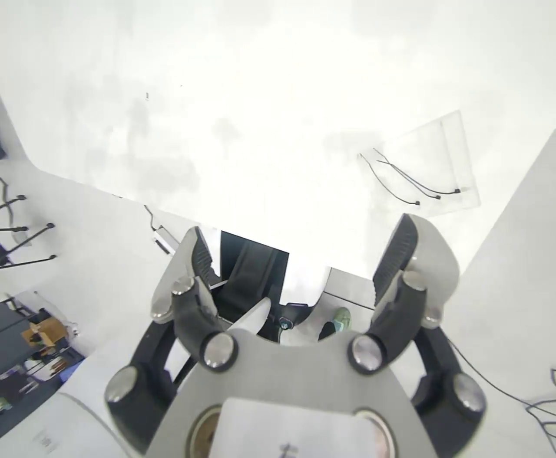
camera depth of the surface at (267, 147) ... 280 mm
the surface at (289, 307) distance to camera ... 811 mm
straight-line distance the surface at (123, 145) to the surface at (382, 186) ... 472 mm
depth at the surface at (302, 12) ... 213 mm
